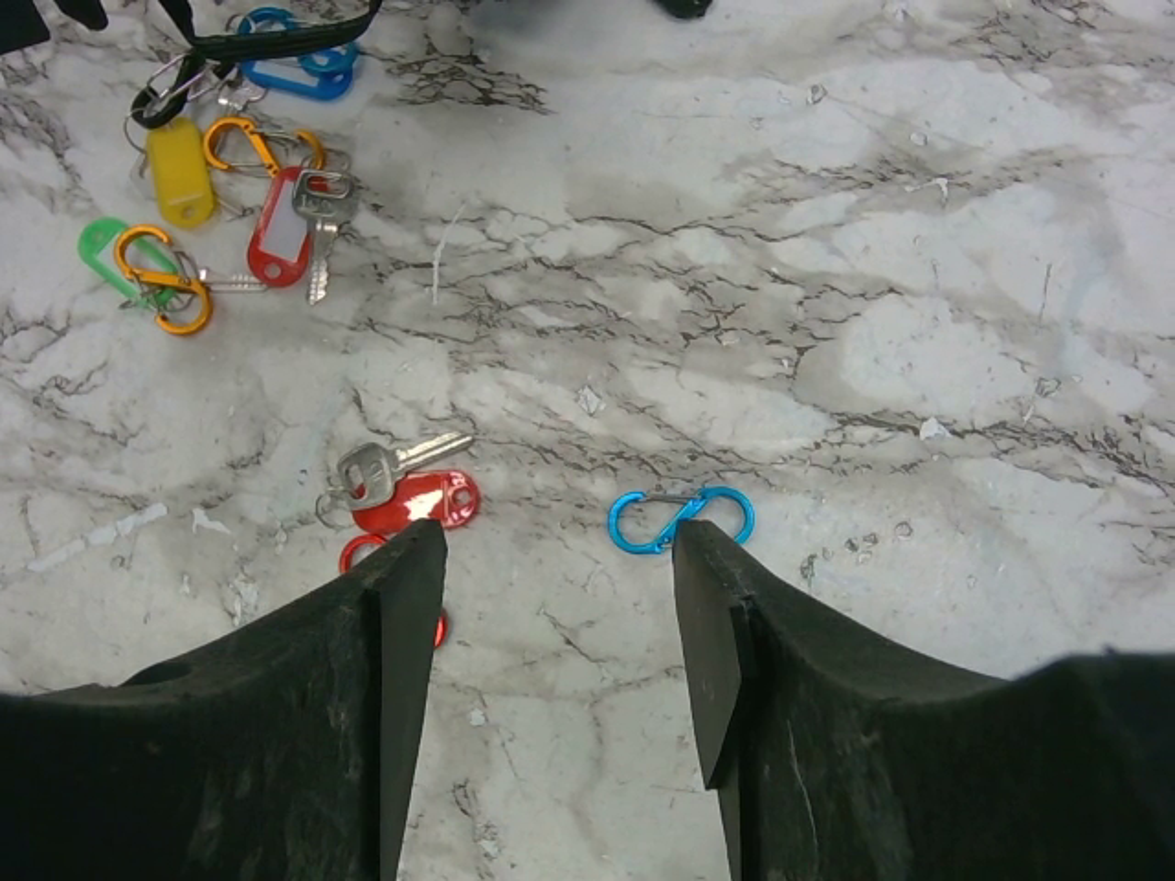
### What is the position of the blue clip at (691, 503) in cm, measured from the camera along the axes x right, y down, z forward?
3.6, 2.1, 25.9

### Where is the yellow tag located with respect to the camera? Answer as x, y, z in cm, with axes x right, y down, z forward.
-16.3, -10.0, 28.9

